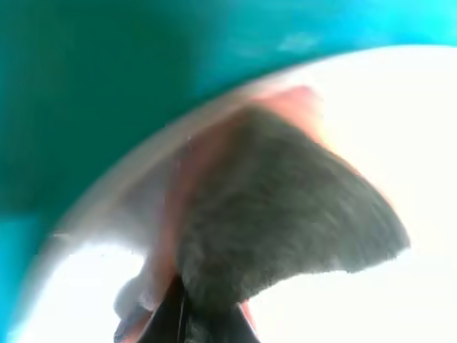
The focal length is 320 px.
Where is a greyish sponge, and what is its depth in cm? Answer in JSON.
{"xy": [288, 217], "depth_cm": 10.1}
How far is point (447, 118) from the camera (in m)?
0.096
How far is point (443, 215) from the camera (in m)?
0.113
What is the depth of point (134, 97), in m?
0.082
